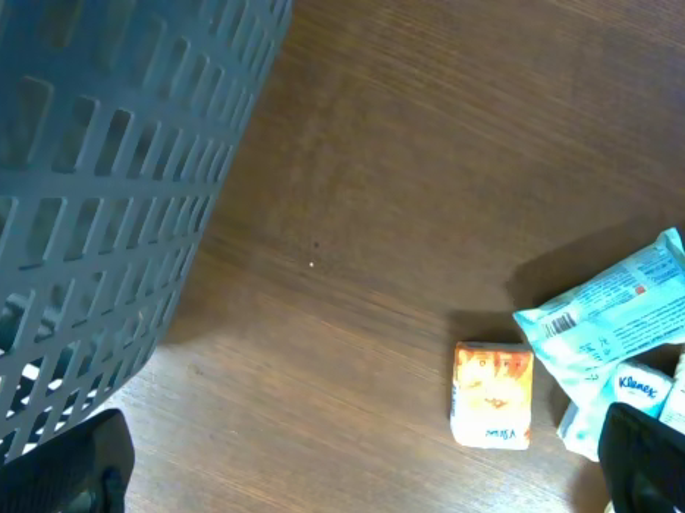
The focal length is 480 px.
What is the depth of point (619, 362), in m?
0.33
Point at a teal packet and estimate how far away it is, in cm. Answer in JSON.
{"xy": [616, 311], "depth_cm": 32.1}
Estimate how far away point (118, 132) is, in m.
0.20
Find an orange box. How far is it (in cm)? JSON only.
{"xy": [492, 395], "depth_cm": 34.5}
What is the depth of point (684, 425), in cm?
32.3
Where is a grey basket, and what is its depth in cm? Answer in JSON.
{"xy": [77, 220], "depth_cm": 19.6}
